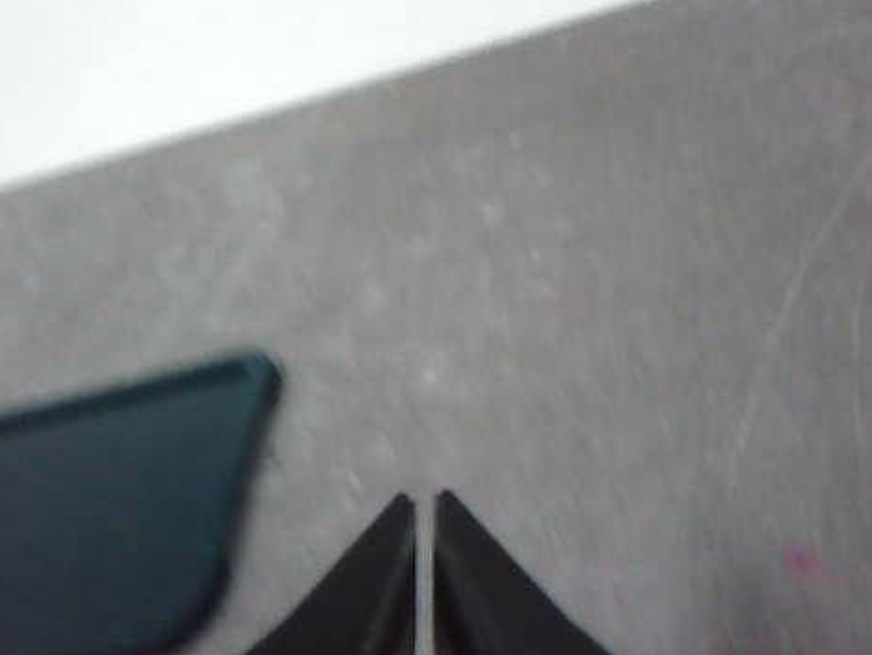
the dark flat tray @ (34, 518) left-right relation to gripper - Left.
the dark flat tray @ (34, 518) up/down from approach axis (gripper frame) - 5.5 inches down.
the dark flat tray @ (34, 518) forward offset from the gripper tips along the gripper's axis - 8.0 inches.
